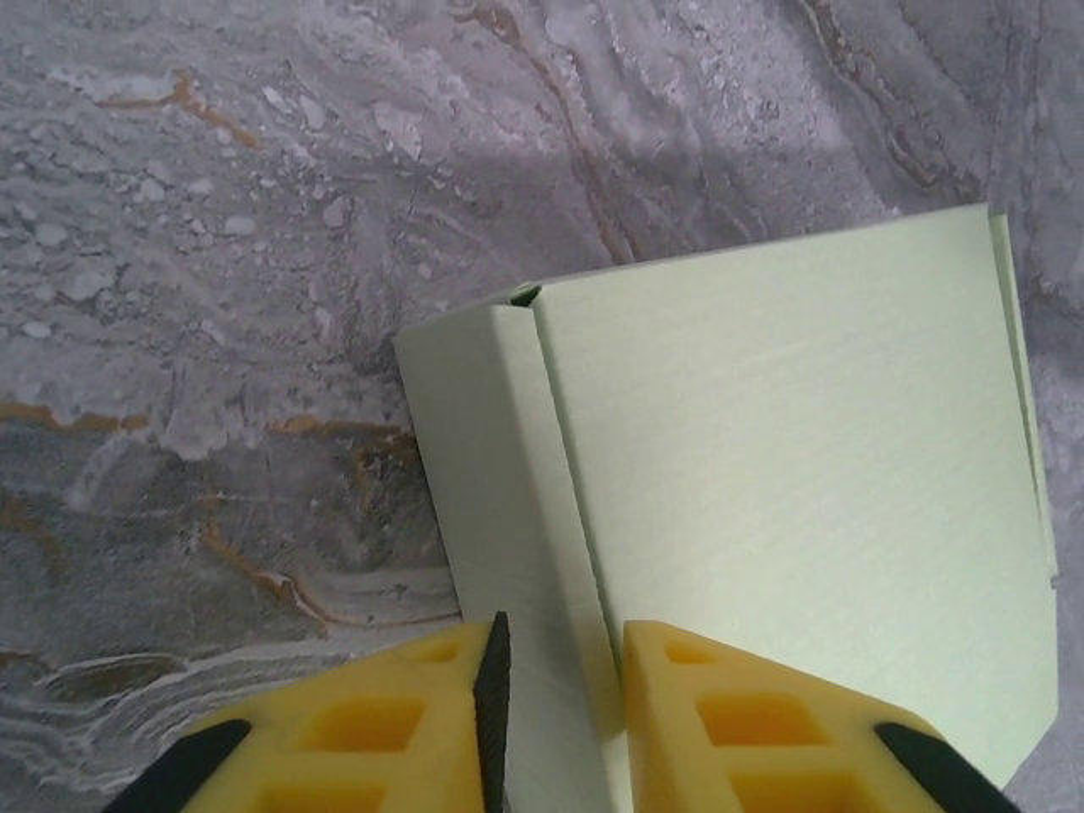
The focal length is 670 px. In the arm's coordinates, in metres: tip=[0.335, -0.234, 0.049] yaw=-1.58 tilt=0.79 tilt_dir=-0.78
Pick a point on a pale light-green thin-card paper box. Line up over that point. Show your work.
Pale light-green thin-card paper box: at (766, 449)
Spot straight below the gripper: (559, 657)
Gap right in the image ≈ 0.038 m
Gap up in the image ≈ 0.029 m
Image right, in the arm's axes = (cos(yaw), sin(yaw)) = (cos(-1.58), sin(-1.58)) = (-0.009, -1.000)
Image up, in the arm's axes = (-sin(yaw), cos(yaw)) = (1.000, -0.009)
Move = gap right × image right + gap up × image up = 0.038 × (-0.009, -1.000) + 0.029 × (1.000, -0.009) = (0.029, -0.038) m
New position = tip + move = (0.335, -0.234) + (0.029, -0.038) = (0.364, -0.272) m
Distance to move = √(0.029² + (-0.038)²) = 0.048 m
Lined up already (within 0.02 m)? 0.048 ≥ 0.02, so no
